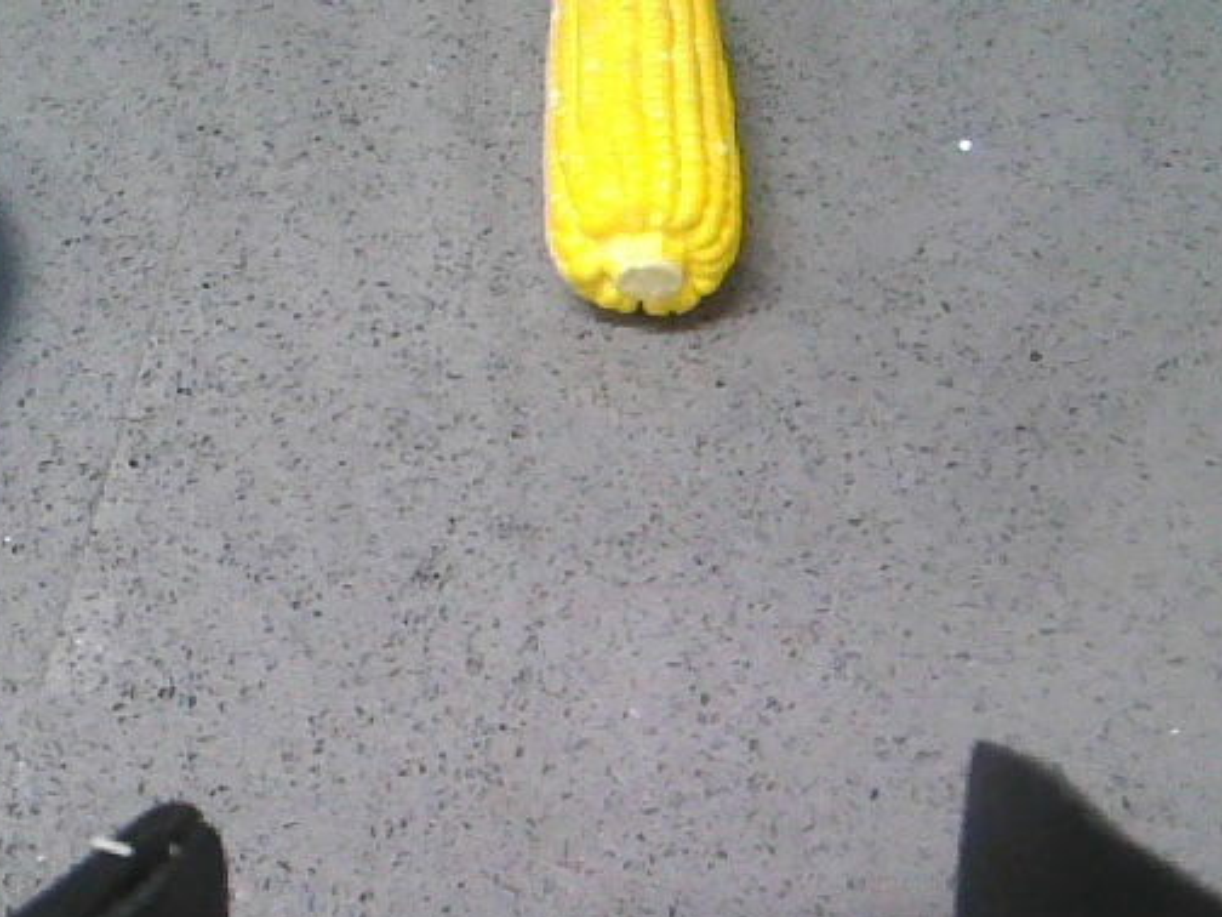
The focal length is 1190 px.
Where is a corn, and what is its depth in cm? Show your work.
Pixel: (641, 107)
Edges: (546, 157), (738, 157)
Size in the image = 738 - 546 = 192 px
Actual size ≈ 4.9 cm
Distance from the camera = focal length * actual size / size in the image = 1190 * 4.9 / 192 = 30.4 cm
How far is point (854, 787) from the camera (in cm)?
25.6
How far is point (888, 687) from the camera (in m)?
0.268
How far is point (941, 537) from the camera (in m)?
0.288
